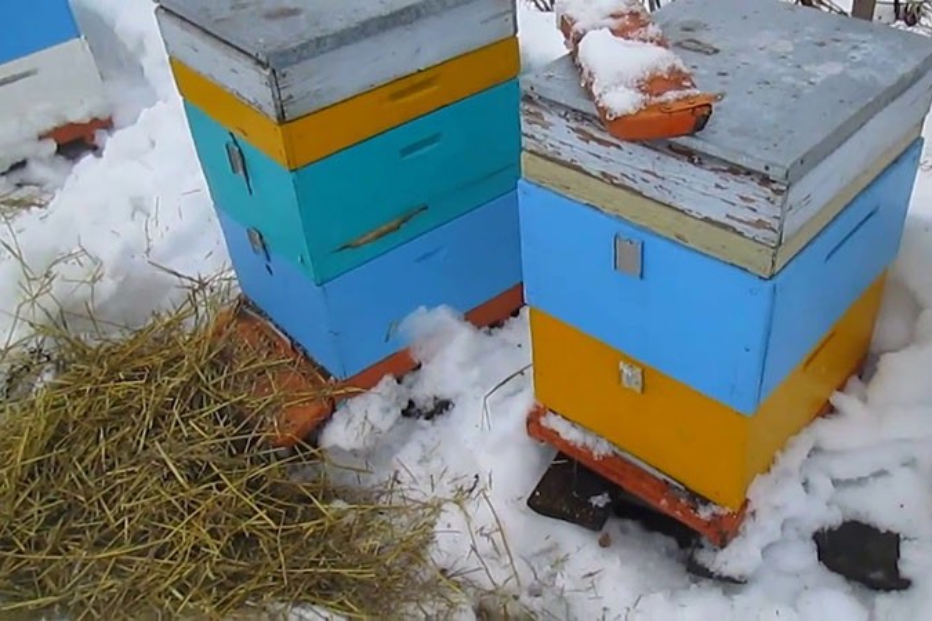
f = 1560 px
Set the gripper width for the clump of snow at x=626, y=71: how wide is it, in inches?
approximately 4.4 inches

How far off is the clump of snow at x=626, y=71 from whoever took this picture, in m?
approximately 2.137 metres

